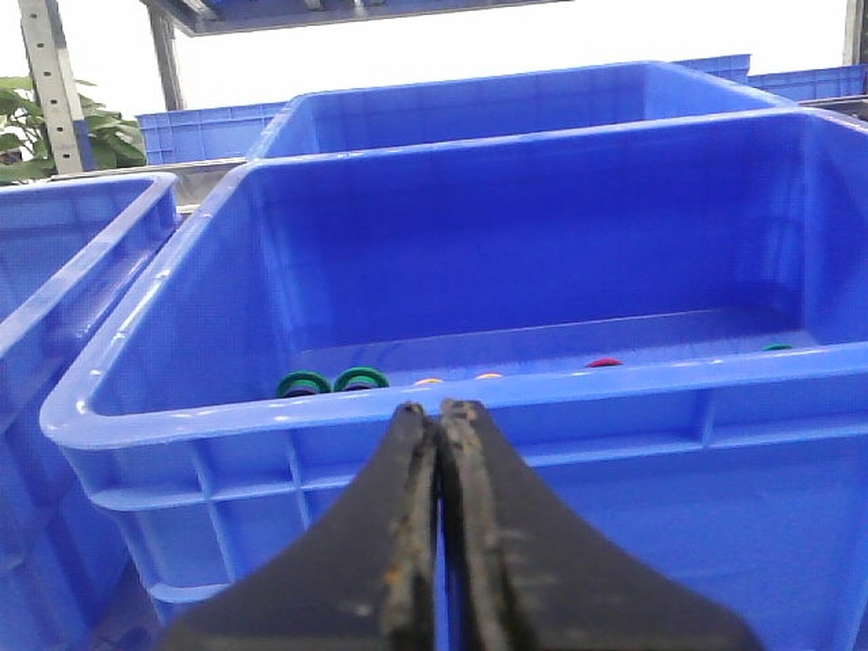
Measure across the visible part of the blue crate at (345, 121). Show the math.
Actual span ≈ 42.6 cm
Opposite edges: (267, 128), (729, 84)
Apparent span = √((729 − 267)² + (128 − 84)²) = 464 px
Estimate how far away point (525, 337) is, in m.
0.54
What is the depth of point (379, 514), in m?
0.08
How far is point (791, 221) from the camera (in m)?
0.51
